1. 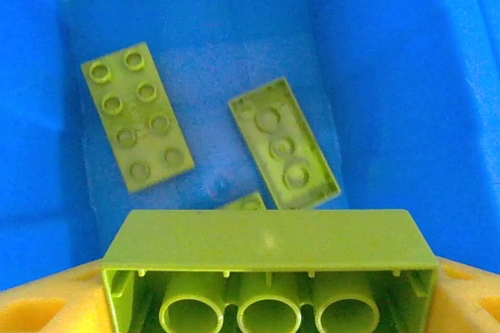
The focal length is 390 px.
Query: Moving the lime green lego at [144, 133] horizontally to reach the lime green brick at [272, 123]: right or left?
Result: Right.
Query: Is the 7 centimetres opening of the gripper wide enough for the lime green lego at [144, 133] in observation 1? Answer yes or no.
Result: Yes.
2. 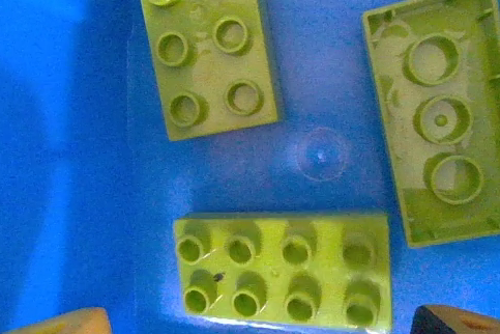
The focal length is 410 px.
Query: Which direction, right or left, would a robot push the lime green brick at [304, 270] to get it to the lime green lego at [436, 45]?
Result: Right.
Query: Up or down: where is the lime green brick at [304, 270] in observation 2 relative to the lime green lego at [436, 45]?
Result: Down.
